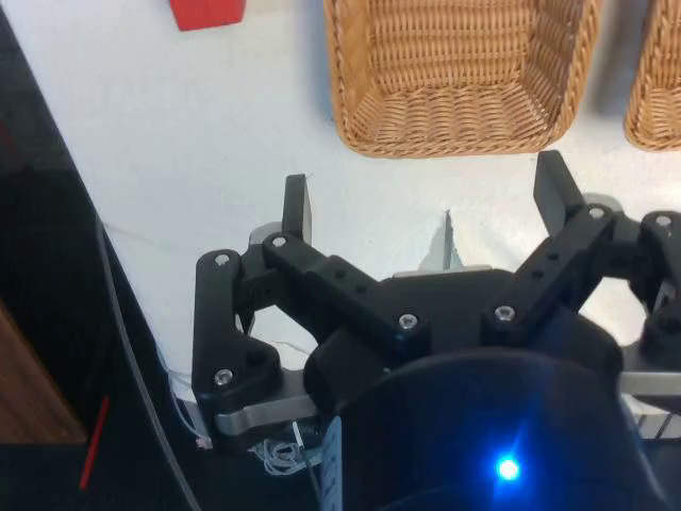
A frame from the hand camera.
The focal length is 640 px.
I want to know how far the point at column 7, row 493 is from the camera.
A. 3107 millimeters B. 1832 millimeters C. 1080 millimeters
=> C. 1080 millimeters
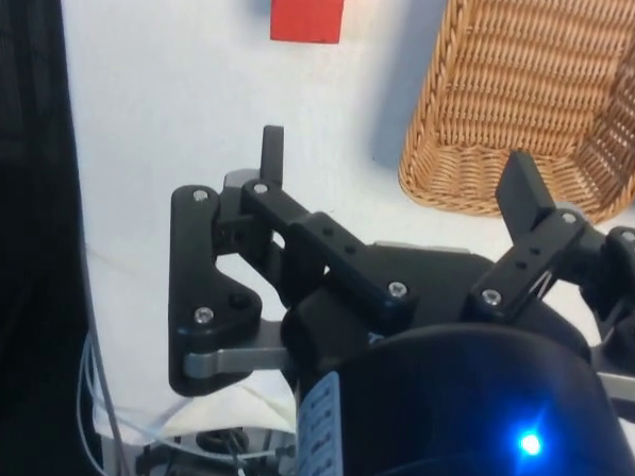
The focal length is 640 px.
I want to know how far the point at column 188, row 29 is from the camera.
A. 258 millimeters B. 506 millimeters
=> B. 506 millimeters
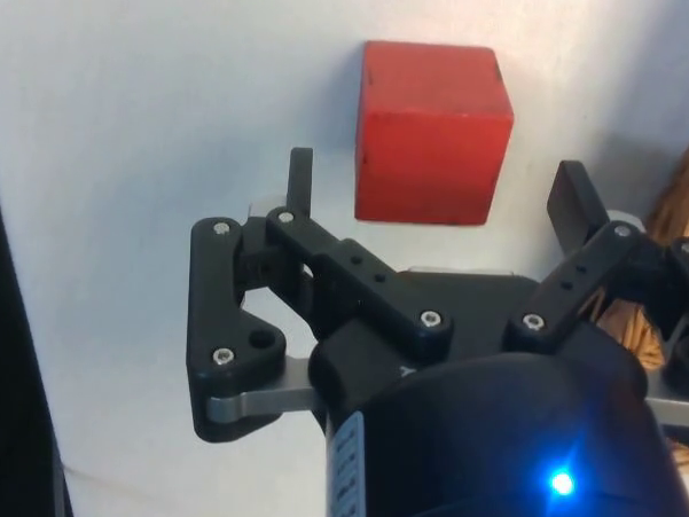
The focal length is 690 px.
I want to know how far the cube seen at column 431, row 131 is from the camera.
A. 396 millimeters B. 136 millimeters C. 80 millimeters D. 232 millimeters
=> D. 232 millimeters
